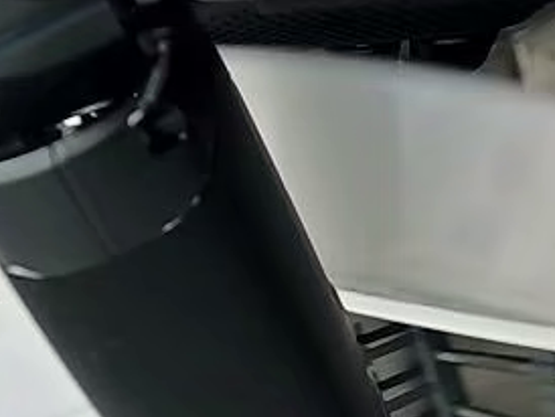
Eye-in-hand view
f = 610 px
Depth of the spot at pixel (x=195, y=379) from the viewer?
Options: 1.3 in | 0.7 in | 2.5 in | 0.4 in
2.5 in
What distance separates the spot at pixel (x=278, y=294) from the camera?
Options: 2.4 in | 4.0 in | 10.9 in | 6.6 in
2.4 in
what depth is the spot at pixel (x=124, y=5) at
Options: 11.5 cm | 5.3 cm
5.3 cm
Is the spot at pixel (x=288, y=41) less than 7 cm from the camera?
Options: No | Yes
No
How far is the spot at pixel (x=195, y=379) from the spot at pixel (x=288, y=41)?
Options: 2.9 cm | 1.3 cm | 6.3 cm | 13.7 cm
6.3 cm
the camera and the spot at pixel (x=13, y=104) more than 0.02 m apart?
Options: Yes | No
Yes
